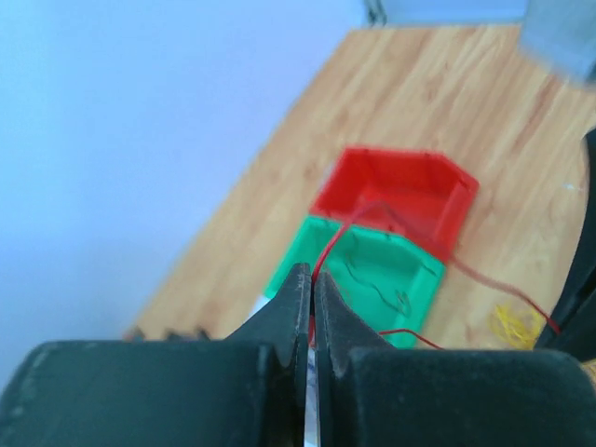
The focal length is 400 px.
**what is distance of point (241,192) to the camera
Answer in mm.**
about 752 millimetres

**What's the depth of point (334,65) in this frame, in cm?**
about 82.6 centimetres

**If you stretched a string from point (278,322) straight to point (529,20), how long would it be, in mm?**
about 121 millimetres

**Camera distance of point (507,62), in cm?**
about 61.1 centimetres

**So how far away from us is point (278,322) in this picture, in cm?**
about 9.2 centimetres

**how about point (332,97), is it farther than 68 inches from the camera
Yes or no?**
no

